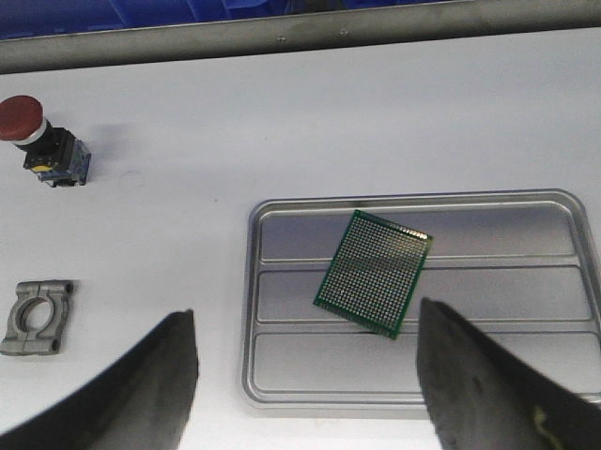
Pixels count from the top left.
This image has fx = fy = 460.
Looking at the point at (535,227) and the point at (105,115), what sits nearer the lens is the point at (535,227).
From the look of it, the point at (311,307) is 12.4 inches from the camera.
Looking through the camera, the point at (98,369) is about 12.4 inches away.
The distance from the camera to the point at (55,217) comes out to 14.6 inches.
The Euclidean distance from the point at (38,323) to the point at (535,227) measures 14.0 inches.
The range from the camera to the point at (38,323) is 13.0 inches.
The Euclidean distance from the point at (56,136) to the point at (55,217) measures 2.6 inches.
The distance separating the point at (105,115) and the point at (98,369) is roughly 8.7 inches.
